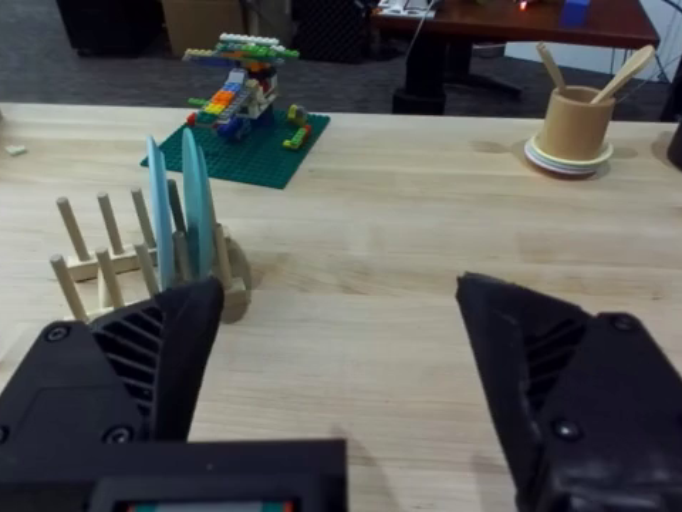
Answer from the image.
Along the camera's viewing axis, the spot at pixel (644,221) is 47 centimeters out.
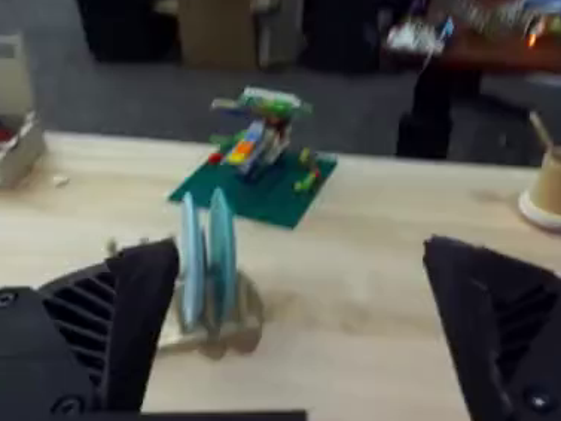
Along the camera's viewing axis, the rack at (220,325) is 45 centimeters out.
